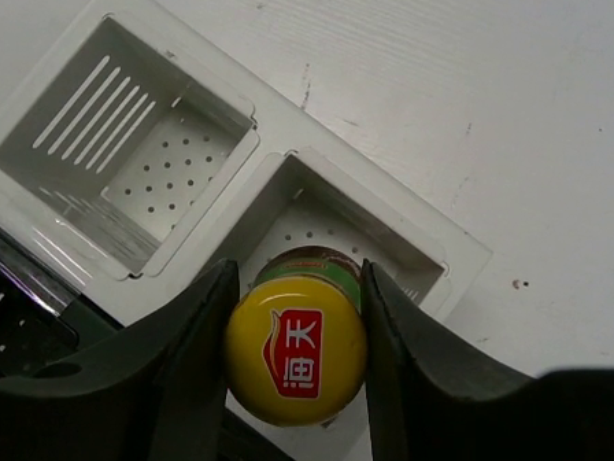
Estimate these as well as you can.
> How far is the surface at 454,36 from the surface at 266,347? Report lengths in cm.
Just about 29 cm.
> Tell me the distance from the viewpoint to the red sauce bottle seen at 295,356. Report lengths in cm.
The red sauce bottle seen at 295,356 sits about 12 cm away.
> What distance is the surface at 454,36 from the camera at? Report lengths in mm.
343 mm from the camera.
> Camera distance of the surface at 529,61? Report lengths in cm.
34 cm, roughly.
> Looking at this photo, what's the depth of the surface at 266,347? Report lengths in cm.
Approximately 12 cm.
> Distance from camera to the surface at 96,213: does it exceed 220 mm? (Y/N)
Y
